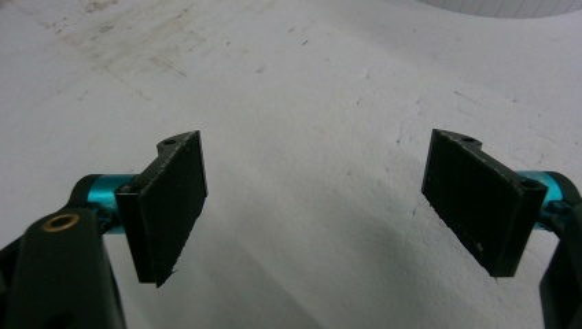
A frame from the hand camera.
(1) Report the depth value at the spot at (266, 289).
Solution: Around 9.9 centimetres
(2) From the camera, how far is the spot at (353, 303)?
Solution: Around 9.5 centimetres
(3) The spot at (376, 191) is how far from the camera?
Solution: Around 11.6 centimetres
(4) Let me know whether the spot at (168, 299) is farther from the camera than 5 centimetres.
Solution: Yep
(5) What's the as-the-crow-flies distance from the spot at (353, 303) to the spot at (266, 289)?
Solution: Around 2.8 centimetres
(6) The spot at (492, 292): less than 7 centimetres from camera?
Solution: Nope
